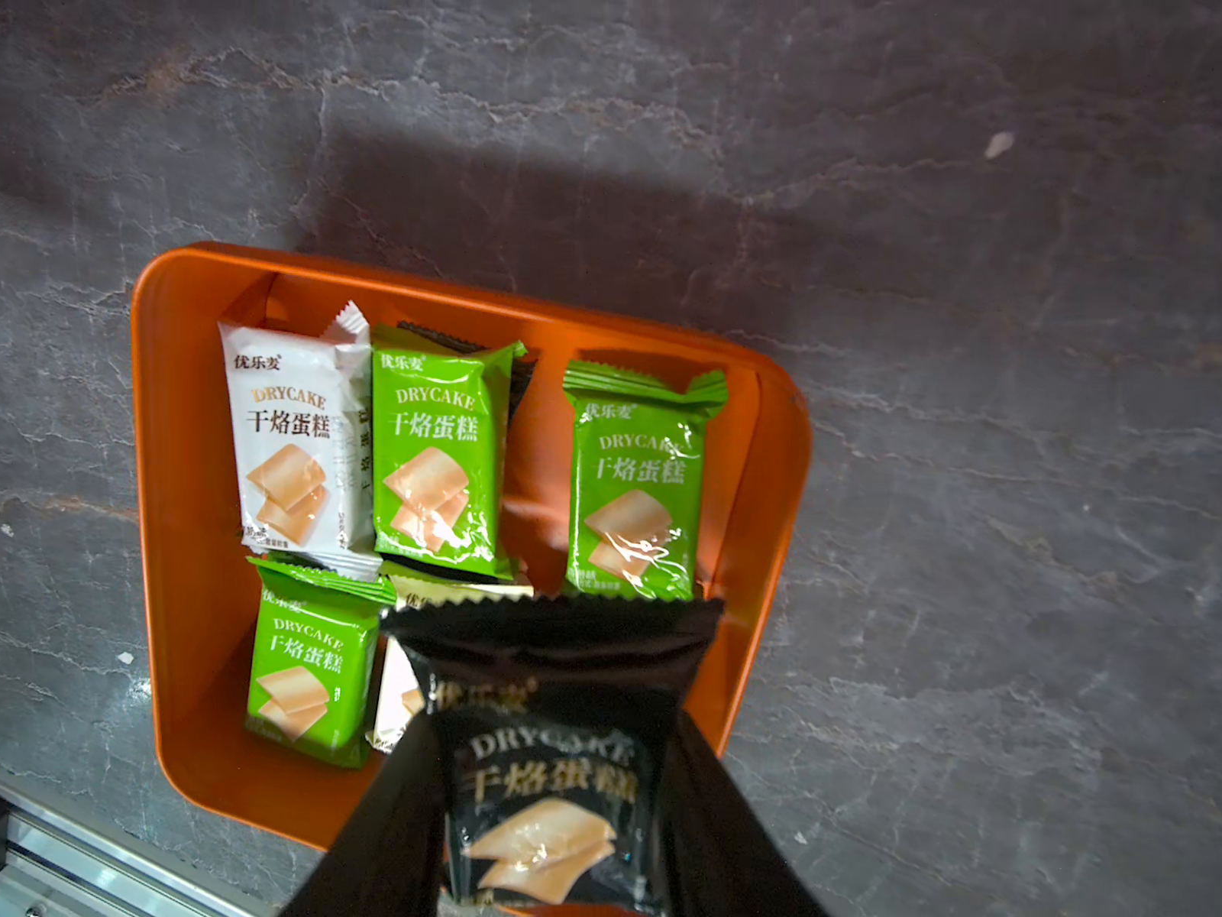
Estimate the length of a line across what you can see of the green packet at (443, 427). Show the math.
Actual size ≈ 6.8 cm
Opposite edges: (435, 564), (448, 348)
Size in the image = √((448 - 435)² + (564 - 348)²) = 216 px
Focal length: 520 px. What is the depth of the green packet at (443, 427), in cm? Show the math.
Distance from the camera = focal length · actual size / size in the image = 520 · 6.8 / 216 = 16.4 cm
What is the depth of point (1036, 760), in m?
0.19
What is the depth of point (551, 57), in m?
0.16
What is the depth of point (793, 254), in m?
0.17
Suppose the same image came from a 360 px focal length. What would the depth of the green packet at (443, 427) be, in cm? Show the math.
Distance from the camera = focal length · actual size / size in the image = 360 · 6.8 / 216 = 11.3 cm
